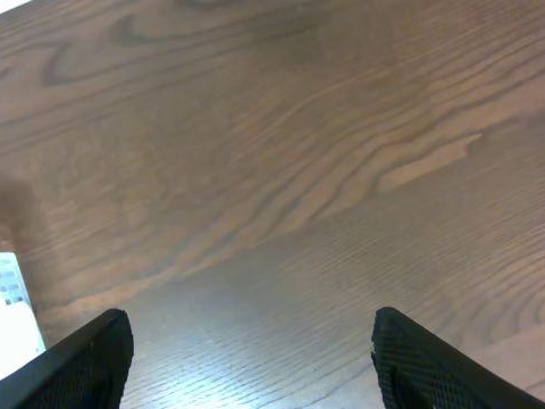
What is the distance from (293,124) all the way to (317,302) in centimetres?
18.5

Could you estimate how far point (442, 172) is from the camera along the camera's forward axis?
0.390 m

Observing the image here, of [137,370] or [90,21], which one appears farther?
[90,21]

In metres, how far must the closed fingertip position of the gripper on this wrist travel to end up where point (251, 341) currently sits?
0.296

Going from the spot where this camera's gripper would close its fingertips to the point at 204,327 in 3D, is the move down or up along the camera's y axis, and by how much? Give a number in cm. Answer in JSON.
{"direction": "down", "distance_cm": 9.1}

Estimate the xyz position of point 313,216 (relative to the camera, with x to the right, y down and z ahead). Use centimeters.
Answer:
(4.2, 1.2, 38.3)

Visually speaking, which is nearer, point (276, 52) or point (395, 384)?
point (395, 384)

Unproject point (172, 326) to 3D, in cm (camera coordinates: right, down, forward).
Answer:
(-10.3, 12.5, 37.0)

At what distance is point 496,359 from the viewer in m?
0.378

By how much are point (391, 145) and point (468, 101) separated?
0.093 meters

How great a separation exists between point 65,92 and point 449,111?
410 mm

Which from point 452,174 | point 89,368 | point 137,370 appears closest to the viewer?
point 89,368

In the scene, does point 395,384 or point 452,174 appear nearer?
point 395,384

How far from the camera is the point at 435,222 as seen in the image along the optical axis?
386 millimetres

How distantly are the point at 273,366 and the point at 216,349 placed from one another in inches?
2.34

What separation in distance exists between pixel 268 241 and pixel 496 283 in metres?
0.232

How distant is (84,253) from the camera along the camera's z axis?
14.68 inches

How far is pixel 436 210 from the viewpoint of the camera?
1.269 ft

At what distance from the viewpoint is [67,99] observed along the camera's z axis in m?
0.384

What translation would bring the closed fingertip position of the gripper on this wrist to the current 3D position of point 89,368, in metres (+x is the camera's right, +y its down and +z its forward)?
(-0.031, 0.000, -0.021)

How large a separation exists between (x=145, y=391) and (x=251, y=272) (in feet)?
0.531

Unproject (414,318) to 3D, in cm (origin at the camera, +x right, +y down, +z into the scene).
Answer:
(14.2, 11.4, 37.8)

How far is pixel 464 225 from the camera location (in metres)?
0.387

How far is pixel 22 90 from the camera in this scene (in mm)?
383

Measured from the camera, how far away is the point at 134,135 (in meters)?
0.383

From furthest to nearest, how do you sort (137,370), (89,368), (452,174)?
1. (452,174)
2. (137,370)
3. (89,368)

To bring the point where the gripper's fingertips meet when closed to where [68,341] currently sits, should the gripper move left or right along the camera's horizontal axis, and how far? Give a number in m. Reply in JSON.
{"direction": "left", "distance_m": 0.034}
